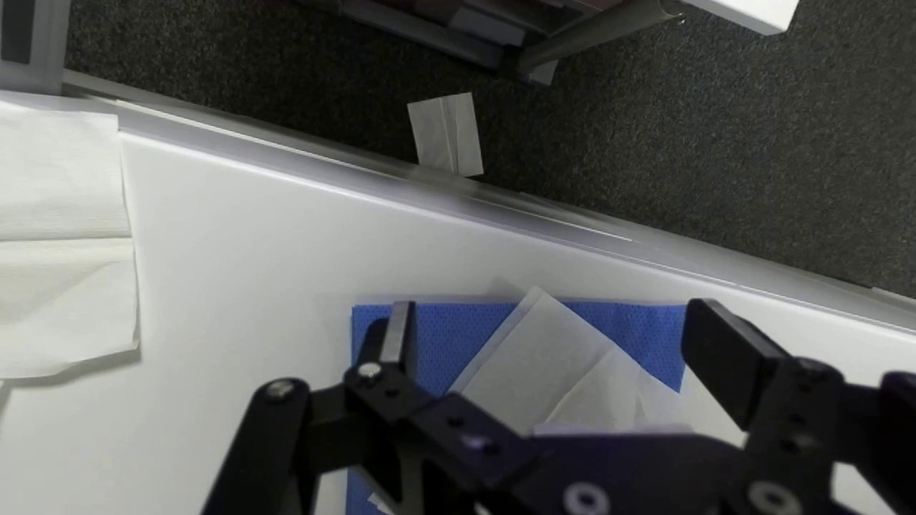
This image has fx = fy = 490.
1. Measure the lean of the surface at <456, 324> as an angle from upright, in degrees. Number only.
88
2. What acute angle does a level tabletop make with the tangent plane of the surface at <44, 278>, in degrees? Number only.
0
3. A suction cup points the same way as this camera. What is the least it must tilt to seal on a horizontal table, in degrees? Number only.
17
